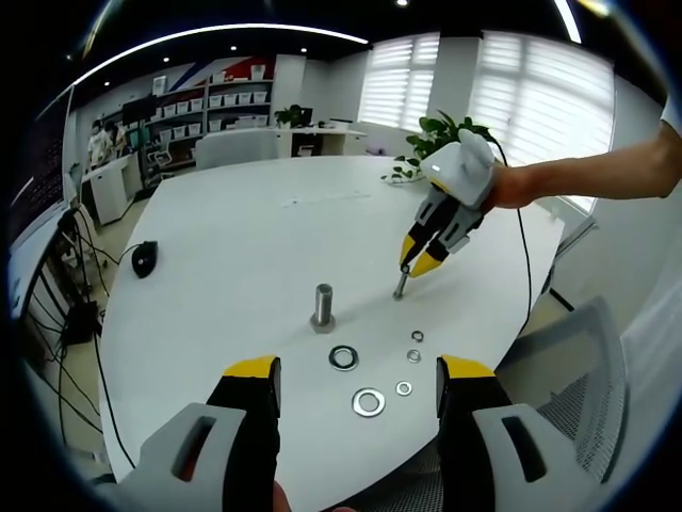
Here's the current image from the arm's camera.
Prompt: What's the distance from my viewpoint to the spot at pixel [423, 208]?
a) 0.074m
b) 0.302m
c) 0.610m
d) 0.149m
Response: b) 0.302m

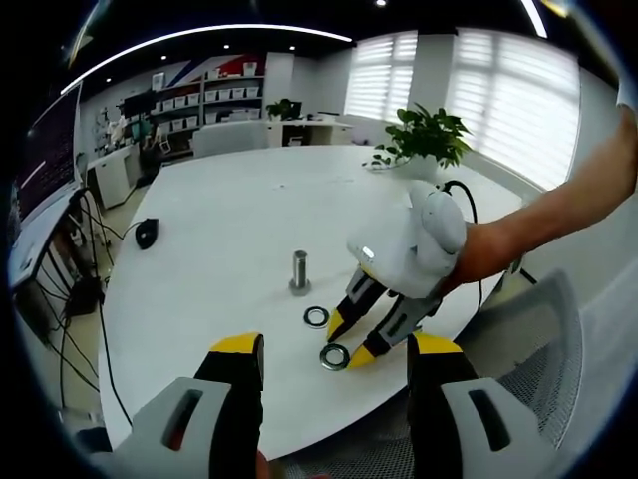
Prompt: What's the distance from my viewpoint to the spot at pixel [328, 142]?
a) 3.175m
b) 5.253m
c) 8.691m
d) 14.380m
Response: a) 3.175m

